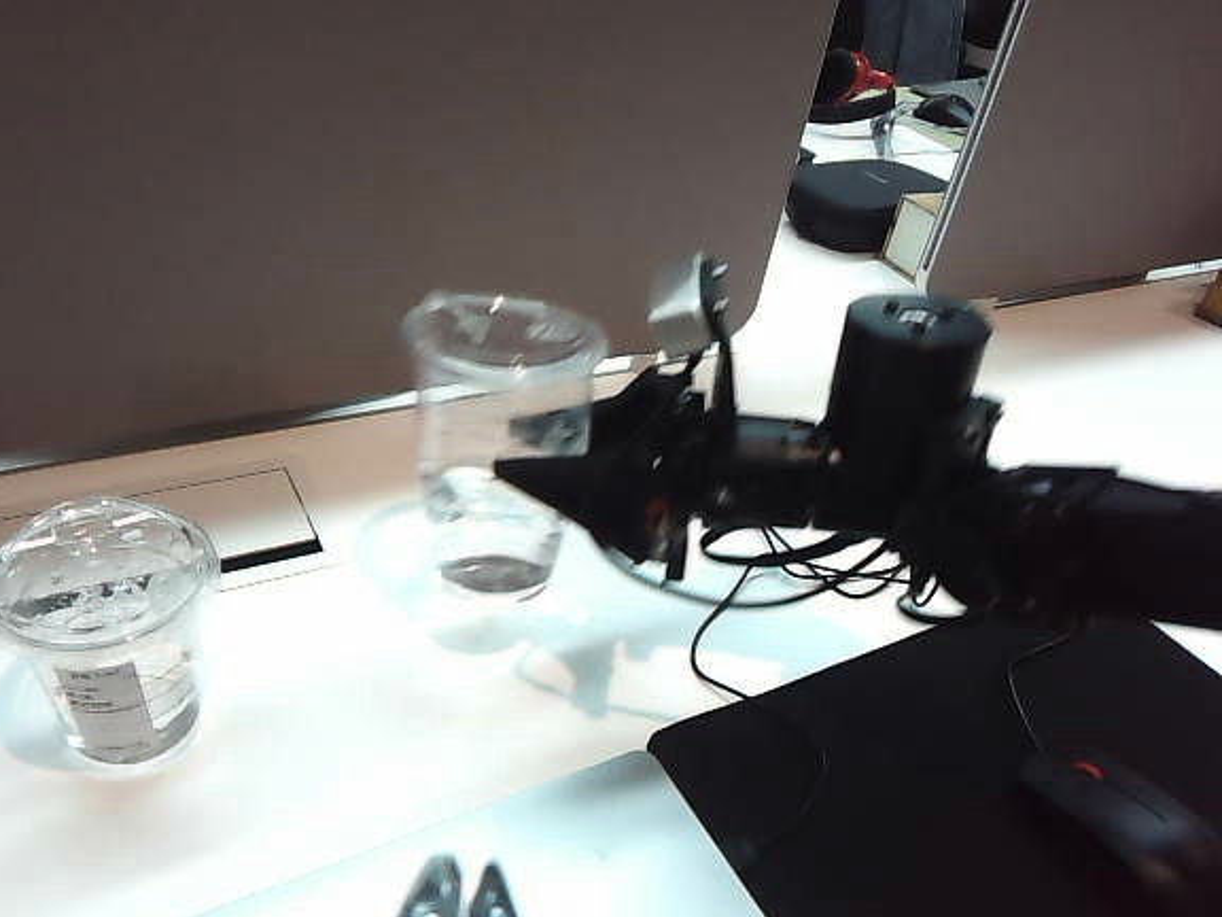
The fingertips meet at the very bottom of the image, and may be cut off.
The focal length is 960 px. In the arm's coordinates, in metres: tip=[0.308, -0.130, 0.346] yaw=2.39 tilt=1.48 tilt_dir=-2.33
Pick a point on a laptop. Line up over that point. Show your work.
Laptop: at (586, 894)
Where the gripper would land: below the picture
Offset right in the picture: about 0.038 m
Offset up in the picture: about 0.197 m
Picture right, in the arm's axes = (cos(yaw), sin(yaw)) = (cos(2.39), sin(2.39)) = (-0.731, 0.683)
Picture up, in the arm's axes = (-sin(yaw), cos(yaw)) = (-0.683, -0.731)
Move = offset right * picture right + offset up * picture up = 0.038 * (-0.731, 0.683) + 0.197 * (-0.683, -0.731) = (-0.162, -0.118) m
New position = tip + move = (0.308, -0.130) + (-0.162, -0.118) = (0.146, -0.248) m
Length of the move = sqrt((-0.162)^2 + (-0.118)^2) = 0.200 m
Lined up to begin with (within 0.02 m)? 0.200 >= 0.02, so no
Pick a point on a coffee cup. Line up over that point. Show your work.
Coffee cup: at (497, 446)
Where the gripper would land: below the picture
Offset right in the picture: about -0.015 m
Offset up in the picture: about 0.335 m
Picture right, in the arm's axes = (cos(yaw), sin(yaw)) = (cos(2.39), sin(2.39)) = (-0.731, 0.683)
Picture up, in the arm's axes = (-sin(yaw), cos(yaw)) = (-0.683, -0.731)
Move = offset right * picture right + offset up * picture up = -0.015 * (-0.731, 0.683) + 0.335 * (-0.683, -0.731) = (-0.218, -0.255) m
New position = tip + move = (0.308, -0.130) + (-0.218, -0.255) = (0.090, -0.385) m
Length of the move = sqrt((-0.218)^2 + (-0.255)^2) = 0.335 m
Lined up to begin with (within 0.02 m)? 0.335 >= 0.02, so no
